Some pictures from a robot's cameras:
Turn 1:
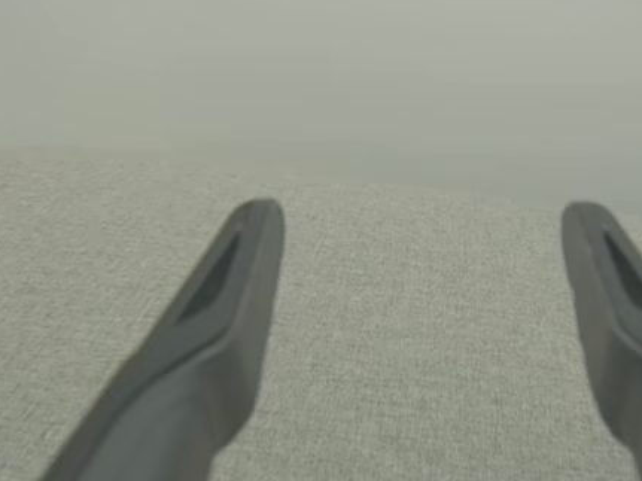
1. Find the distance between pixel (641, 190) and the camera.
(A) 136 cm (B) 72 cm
(B) 72 cm
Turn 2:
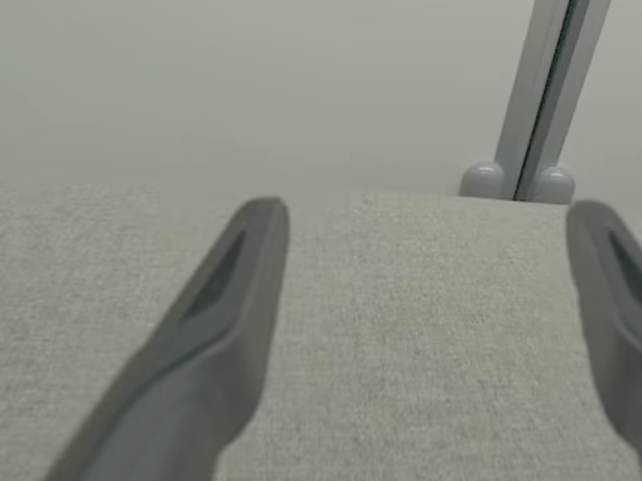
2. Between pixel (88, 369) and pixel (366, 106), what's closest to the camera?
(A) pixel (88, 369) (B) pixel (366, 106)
(A) pixel (88, 369)
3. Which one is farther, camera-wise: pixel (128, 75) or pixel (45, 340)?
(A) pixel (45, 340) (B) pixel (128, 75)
(B) pixel (128, 75)
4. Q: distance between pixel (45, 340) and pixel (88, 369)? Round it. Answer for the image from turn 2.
2 cm
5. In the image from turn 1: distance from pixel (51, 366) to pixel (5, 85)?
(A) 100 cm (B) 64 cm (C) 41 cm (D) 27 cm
(B) 64 cm
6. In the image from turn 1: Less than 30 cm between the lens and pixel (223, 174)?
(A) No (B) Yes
(A) No
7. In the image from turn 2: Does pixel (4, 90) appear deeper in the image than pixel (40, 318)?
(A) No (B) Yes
(B) Yes
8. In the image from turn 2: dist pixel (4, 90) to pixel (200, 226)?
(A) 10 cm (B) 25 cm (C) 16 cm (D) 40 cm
(D) 40 cm
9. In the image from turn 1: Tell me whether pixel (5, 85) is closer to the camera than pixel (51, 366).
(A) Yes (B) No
(B) No
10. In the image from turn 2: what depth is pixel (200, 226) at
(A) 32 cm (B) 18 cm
(A) 32 cm
